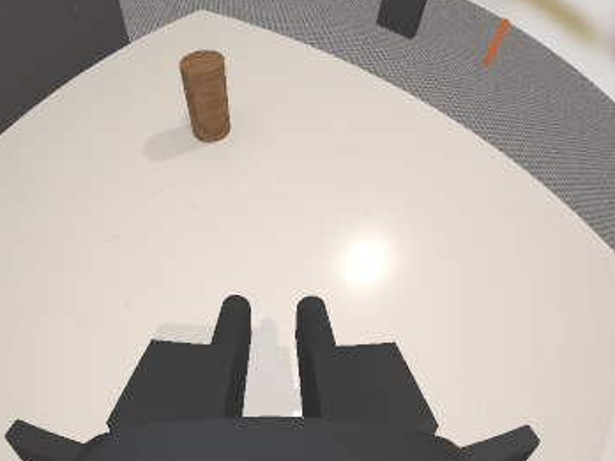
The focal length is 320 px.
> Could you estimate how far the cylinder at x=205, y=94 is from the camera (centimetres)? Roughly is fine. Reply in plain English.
Relative to the camera, the cylinder at x=205, y=94 sits at a depth of 19 centimetres.
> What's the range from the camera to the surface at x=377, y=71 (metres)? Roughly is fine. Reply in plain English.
The camera sees the surface at x=377, y=71 at a depth of 1.67 metres.
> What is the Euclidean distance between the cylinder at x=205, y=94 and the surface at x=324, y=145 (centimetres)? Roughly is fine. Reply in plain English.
Taking depth into account, the cylinder at x=205, y=94 and the surface at x=324, y=145 are 10 centimetres apart.
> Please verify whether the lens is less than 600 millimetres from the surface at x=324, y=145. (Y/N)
Y.
